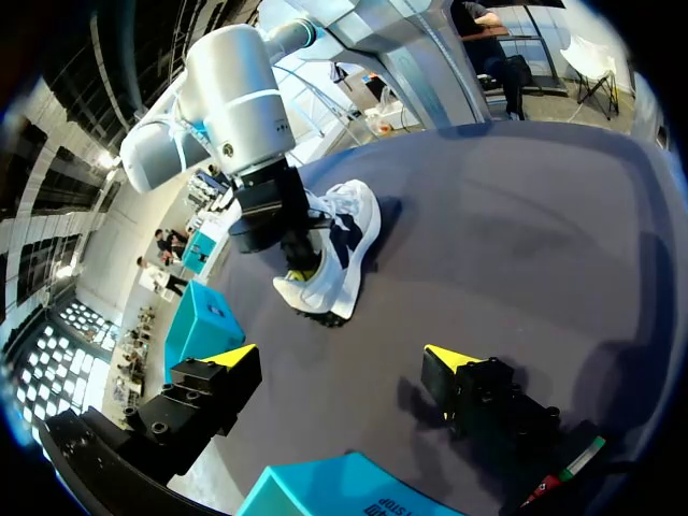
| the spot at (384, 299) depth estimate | 33 cm |
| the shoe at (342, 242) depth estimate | 35 cm |
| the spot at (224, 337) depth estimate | 49 cm |
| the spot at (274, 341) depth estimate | 44 cm |
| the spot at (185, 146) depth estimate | 22 cm |
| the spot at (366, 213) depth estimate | 39 cm |
